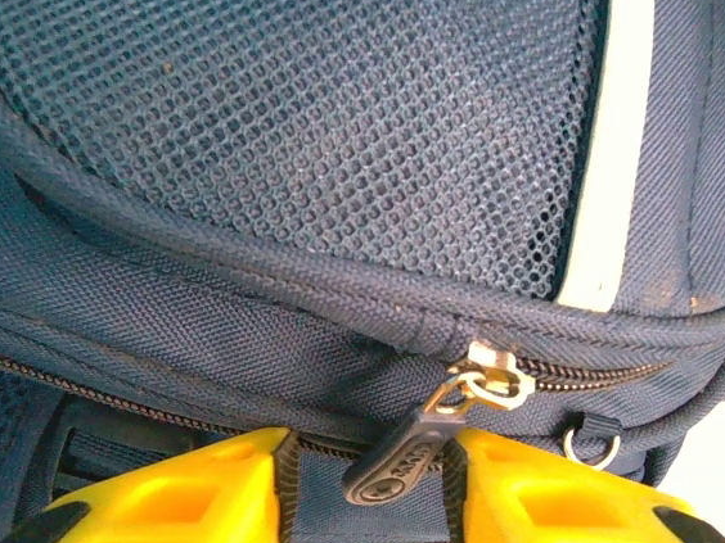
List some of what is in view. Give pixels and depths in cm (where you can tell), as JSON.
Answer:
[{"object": "brass slider", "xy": [498, 380], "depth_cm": 7.7}, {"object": "small metal ring", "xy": [589, 446]}]

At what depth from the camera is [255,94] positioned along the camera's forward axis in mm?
72

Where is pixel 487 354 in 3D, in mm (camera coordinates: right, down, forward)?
(19, 13, 75)

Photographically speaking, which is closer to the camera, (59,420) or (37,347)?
(37,347)

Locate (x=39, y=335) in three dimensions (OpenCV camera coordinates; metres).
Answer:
(-0.054, 0.011, 0.083)

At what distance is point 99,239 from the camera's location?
8.0 cm

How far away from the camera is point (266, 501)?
0.258 feet

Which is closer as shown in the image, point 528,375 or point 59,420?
point 528,375

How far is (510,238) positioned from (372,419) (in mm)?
42

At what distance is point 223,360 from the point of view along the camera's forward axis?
8.7 cm

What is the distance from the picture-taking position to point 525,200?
0.075 meters

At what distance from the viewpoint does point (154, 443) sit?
126 millimetres

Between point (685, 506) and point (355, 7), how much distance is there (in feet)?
0.268

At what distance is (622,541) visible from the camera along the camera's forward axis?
5.6 cm

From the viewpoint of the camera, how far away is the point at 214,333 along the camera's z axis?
0.085m

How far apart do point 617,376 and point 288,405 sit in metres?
0.058

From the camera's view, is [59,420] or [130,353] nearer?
[130,353]

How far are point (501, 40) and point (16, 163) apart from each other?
2.85 inches
